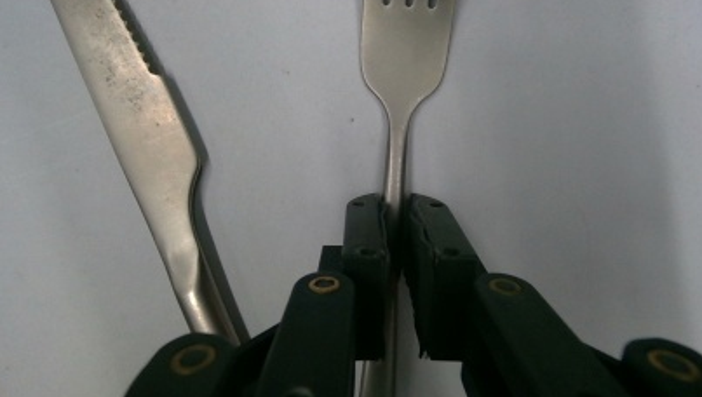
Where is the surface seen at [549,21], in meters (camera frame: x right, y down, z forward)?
(0.053, -0.047, 0.100)

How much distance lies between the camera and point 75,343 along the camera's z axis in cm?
11.4

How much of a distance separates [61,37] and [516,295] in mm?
127

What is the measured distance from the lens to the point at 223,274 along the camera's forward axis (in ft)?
0.363

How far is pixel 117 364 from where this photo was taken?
0.115 metres

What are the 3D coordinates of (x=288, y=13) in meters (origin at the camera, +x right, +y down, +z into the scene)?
(-0.017, -0.049, 0.100)

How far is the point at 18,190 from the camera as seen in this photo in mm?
108

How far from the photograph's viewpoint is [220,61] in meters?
0.102

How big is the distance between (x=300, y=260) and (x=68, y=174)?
0.070m

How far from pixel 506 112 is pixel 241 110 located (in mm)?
73

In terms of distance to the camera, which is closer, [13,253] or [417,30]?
[417,30]

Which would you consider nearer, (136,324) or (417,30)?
(417,30)

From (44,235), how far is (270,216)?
6.6 cm

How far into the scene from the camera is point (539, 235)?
108 mm

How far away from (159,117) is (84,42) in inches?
1.05

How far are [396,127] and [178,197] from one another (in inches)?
2.49

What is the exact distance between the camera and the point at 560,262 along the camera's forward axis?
0.109 meters

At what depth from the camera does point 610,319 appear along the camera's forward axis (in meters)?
0.111

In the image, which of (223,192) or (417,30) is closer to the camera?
(417,30)

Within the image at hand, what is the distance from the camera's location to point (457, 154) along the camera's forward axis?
0.105 m

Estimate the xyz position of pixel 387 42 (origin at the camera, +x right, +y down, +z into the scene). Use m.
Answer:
(0.009, -0.037, 0.089)
